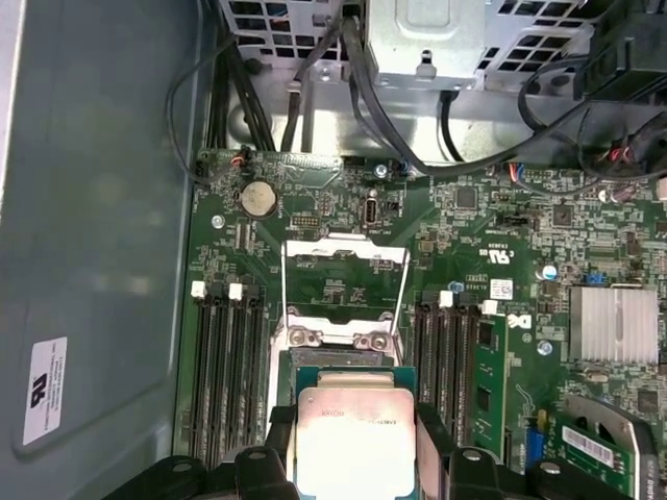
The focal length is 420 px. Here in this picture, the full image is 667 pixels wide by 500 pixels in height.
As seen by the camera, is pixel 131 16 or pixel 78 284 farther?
pixel 131 16

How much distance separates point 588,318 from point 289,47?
0.768 feet

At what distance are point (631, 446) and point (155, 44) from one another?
27.3 centimetres

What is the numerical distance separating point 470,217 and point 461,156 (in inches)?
1.51

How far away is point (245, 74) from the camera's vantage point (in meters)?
0.258

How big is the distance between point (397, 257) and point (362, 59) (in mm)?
111

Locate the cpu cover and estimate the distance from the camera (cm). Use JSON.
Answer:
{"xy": [344, 251], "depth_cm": 24.3}

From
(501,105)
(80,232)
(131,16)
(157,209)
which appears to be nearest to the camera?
(80,232)

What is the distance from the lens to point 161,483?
0.095 meters

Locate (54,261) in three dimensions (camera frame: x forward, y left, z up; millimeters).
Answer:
(130, 88, -2)

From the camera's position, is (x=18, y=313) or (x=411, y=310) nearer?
(x=18, y=313)

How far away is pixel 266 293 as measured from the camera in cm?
24.1

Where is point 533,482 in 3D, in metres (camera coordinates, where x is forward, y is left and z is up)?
(0.103, -0.051, -0.057)

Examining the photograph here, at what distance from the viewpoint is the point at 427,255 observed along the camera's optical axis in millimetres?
243

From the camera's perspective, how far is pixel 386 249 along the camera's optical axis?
24.3 cm

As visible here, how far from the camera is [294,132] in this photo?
0.264 m

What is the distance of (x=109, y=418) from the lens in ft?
0.552

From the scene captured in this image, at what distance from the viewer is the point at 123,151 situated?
0.169m
